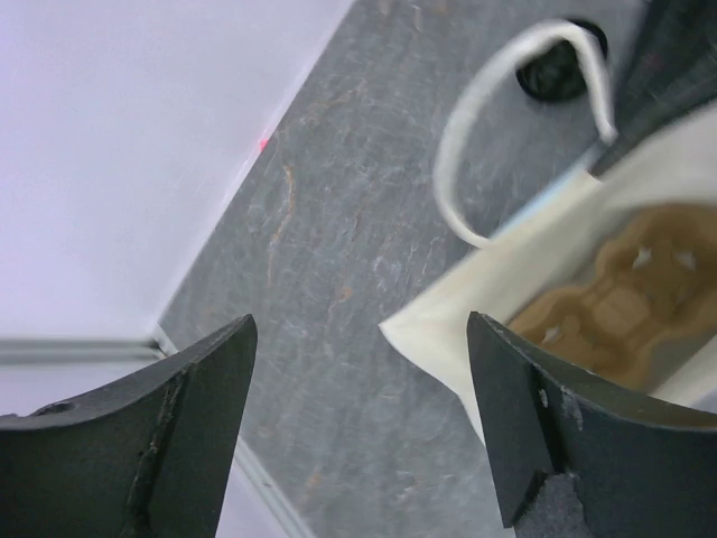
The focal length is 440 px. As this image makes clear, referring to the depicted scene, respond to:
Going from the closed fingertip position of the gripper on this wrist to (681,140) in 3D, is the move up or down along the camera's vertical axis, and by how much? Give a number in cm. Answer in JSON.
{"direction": "up", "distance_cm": 10.3}

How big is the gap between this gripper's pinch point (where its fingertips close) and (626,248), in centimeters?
29.9

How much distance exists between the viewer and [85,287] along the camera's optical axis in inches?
24.57

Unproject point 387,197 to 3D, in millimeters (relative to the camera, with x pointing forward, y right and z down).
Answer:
(561, 28, -93)

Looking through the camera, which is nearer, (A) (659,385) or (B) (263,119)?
(A) (659,385)

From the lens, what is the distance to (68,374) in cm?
62.8

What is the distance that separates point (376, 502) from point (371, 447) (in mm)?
61

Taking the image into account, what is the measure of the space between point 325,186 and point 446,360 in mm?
422

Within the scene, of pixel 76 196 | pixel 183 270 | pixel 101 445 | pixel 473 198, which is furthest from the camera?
pixel 183 270

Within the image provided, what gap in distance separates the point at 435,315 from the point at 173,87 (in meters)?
0.490

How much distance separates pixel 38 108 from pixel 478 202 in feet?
1.614

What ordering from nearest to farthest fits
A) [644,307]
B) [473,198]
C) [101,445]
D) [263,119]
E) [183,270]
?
[101,445] → [644,307] → [473,198] → [263,119] → [183,270]

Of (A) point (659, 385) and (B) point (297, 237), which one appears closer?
(A) point (659, 385)

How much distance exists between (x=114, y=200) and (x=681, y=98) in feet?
2.019

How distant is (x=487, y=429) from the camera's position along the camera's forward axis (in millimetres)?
127

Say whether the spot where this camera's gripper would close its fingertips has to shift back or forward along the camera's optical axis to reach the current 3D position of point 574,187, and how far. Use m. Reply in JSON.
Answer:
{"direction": "forward", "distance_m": 0.072}

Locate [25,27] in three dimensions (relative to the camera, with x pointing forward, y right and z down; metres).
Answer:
(0.423, -0.330, -0.236)

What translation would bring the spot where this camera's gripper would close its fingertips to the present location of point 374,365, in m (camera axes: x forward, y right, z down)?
(0.385, 0.014, 0.097)

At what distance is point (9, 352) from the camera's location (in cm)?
57.7

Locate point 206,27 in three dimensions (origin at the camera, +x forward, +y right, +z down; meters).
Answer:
(0.534, -0.194, -0.298)

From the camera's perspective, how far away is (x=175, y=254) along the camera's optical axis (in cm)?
70.2

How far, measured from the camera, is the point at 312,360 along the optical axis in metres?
0.579

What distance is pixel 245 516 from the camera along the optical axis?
59.8cm

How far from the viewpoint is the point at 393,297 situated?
1.758 feet

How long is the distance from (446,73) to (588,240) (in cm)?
29.5

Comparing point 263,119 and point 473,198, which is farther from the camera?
point 263,119

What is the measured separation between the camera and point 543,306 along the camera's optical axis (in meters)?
0.398
